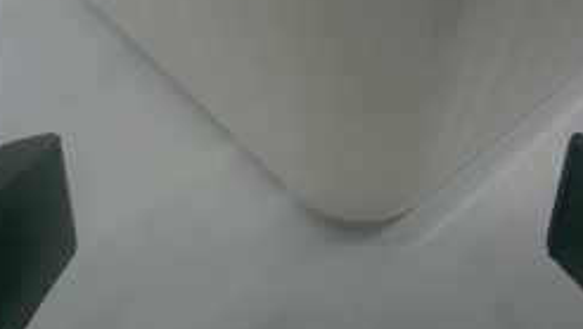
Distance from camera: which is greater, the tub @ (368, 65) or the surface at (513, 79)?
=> The surface at (513, 79).
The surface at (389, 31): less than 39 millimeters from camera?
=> No.
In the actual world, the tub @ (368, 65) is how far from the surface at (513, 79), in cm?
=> About 5.2 centimeters.
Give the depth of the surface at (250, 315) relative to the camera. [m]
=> About 0.129 meters.
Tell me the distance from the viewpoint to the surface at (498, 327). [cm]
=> About 12.4 centimeters.
